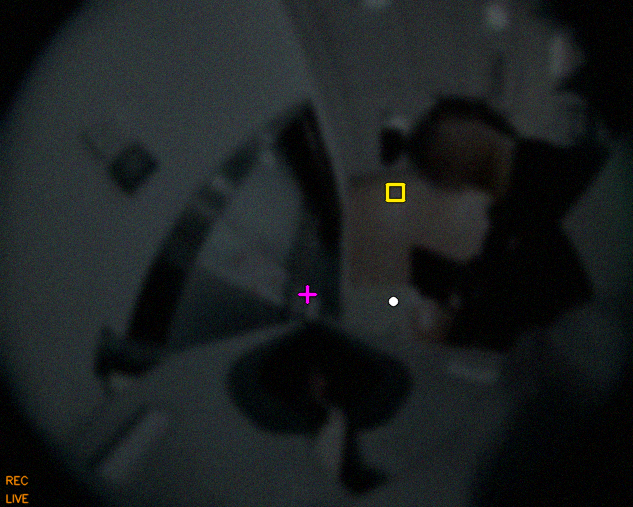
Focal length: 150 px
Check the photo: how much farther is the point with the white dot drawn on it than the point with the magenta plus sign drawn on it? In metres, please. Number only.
0.51
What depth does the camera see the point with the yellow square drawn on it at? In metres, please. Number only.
3.45
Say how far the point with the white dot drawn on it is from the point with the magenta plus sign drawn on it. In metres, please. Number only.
1.23
